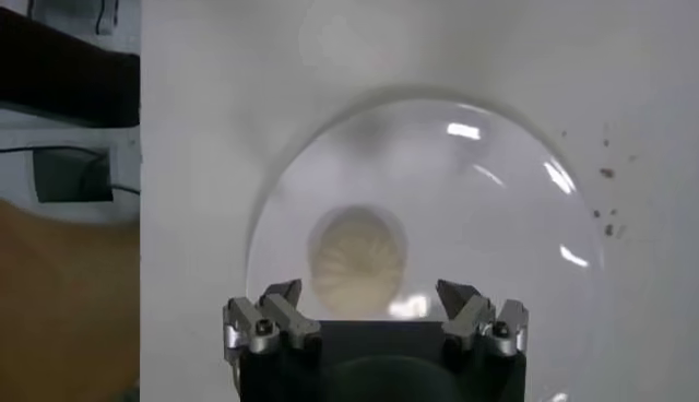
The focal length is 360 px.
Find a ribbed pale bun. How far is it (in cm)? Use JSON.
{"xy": [357, 251], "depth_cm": 32.4}
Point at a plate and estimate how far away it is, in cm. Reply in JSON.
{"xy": [512, 273], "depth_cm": 34.0}
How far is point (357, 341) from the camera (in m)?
0.151
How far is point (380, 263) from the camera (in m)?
0.326
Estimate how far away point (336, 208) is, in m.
0.326
